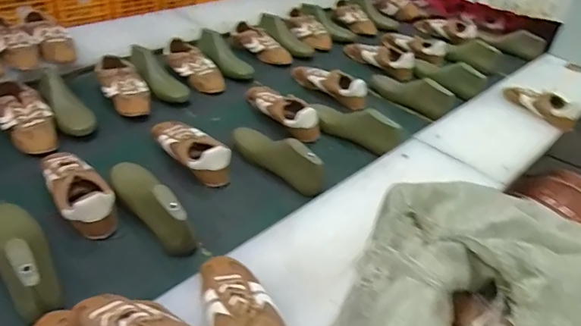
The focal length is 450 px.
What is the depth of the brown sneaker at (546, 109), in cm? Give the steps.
Opposite edges: (504, 88), (573, 128)
Physical size across the line of sight ≈ 23.3 cm
Apparent size = sqrt((573 - 504)^2 + (128 - 88)^2) = 80 px
Depth = focal length * physical size / apparent size = 450 * 23.3 / 80 = 131.1 cm
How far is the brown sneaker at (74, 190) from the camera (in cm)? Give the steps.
Opposite edges: (44, 157), (114, 232)
Physical size across the line of sight ≈ 19.9 cm
Apparent size = sqrt((114 - 44)^2 + (232 - 157)^2) = 103 px
Depth = focal length * physical size / apparent size = 450 * 19.9 / 103 = 86.9 cm
